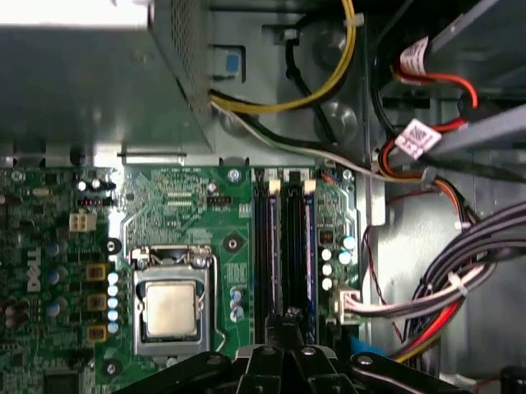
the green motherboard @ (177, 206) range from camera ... 20.4 centimetres
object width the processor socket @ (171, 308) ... 3.1 centimetres
